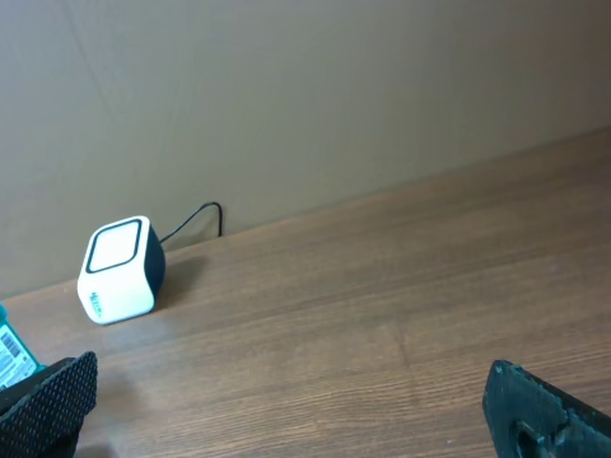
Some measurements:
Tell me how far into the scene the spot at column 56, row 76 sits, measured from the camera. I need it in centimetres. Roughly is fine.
Around 54 cm.

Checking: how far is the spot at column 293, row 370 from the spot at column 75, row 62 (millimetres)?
The distance is about 487 mm.

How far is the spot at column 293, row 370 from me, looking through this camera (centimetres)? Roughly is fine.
36 cm from the camera.

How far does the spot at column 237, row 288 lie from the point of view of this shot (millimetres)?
Somewhere near 501 mm.

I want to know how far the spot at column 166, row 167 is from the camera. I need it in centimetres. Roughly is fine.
It's 60 cm away.

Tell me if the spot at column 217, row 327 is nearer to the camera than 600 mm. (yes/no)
Yes

